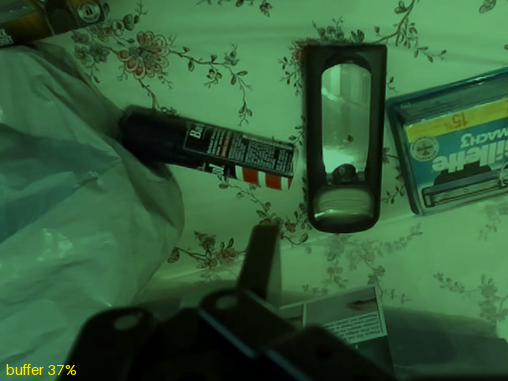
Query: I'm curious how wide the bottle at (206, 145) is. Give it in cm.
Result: 3.6
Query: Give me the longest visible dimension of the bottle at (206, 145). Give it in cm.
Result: 13.0
